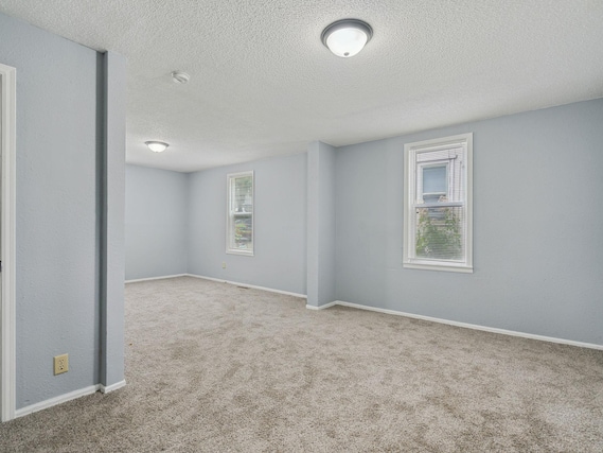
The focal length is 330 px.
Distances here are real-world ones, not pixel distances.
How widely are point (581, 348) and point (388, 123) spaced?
9.83 feet

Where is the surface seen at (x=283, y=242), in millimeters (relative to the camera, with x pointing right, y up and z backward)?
(-318, -280, -5763)

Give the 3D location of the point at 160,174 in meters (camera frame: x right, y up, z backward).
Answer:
(-3.02, 1.11, -7.01)

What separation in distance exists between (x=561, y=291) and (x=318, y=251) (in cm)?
275

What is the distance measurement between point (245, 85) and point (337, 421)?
269 centimetres

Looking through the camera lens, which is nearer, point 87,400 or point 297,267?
point 87,400

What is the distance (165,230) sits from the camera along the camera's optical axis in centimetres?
712

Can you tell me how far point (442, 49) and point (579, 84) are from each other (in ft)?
4.99

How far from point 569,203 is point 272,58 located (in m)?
3.17

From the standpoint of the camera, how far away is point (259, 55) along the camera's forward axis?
240 centimetres

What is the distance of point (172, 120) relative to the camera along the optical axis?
3.85m

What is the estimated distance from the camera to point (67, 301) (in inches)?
85.6

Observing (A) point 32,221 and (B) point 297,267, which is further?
(B) point 297,267

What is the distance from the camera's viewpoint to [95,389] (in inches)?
90.3

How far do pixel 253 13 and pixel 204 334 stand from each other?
3.00 metres

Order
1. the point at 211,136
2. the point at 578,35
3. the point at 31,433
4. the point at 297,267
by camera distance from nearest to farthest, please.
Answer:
1. the point at 31,433
2. the point at 578,35
3. the point at 211,136
4. the point at 297,267

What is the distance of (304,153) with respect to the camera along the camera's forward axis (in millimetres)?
5466

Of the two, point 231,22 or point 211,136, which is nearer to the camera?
point 231,22

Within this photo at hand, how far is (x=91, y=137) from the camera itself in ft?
7.54

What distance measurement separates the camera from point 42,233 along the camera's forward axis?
2080mm

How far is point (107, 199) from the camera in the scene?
232 cm

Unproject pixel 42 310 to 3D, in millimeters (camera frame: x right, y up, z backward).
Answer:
(-1643, -532, -2074)

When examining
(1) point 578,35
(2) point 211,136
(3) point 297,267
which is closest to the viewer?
(1) point 578,35
